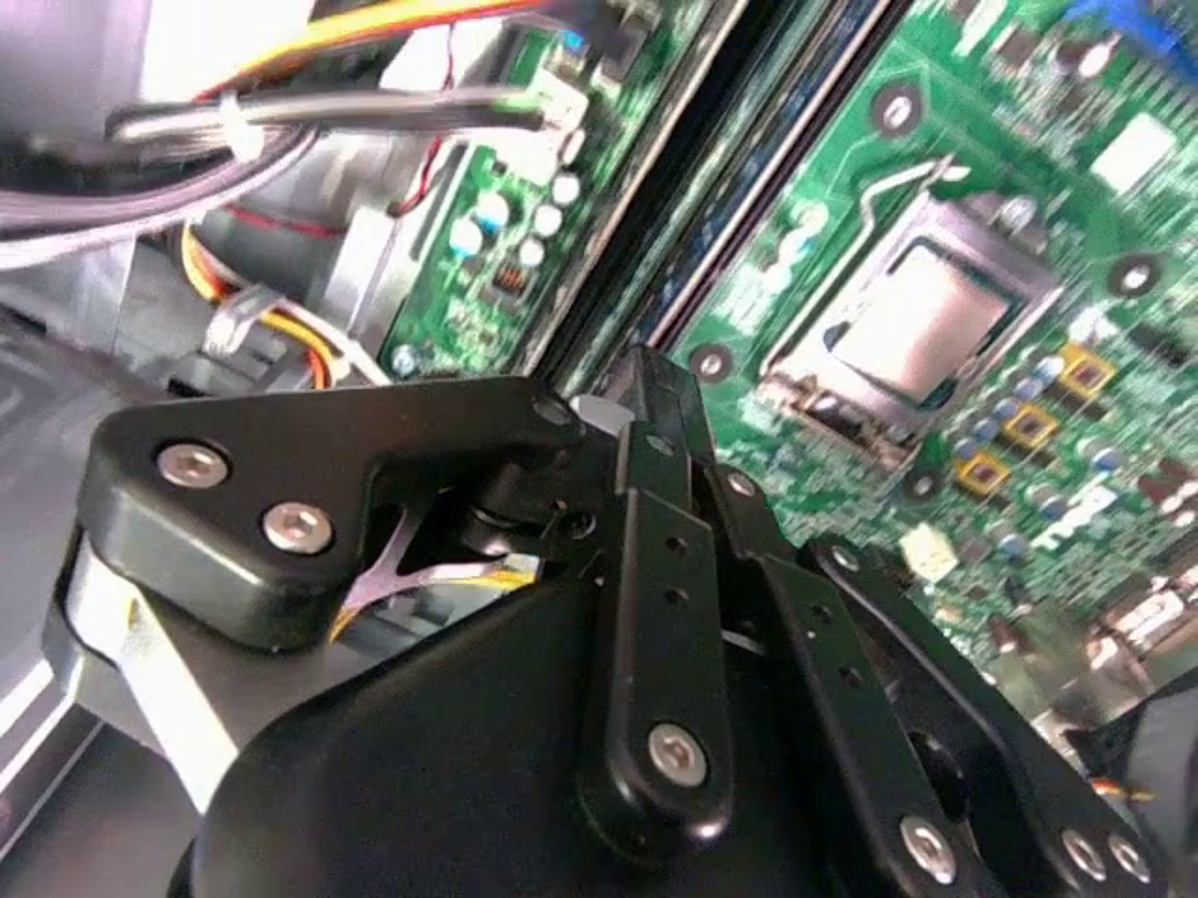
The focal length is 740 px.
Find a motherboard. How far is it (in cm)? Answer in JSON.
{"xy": [942, 354], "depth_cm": 19.1}
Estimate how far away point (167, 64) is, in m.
0.19
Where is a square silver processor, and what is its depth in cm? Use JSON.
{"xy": [858, 369], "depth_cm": 19.6}
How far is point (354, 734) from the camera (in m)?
0.06
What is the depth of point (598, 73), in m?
0.16
